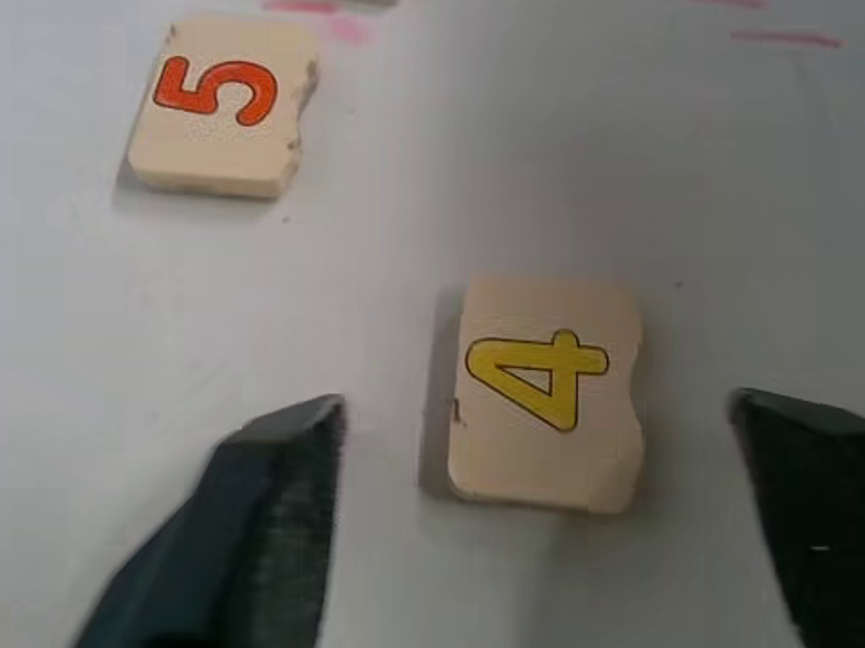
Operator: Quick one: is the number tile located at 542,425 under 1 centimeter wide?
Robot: No
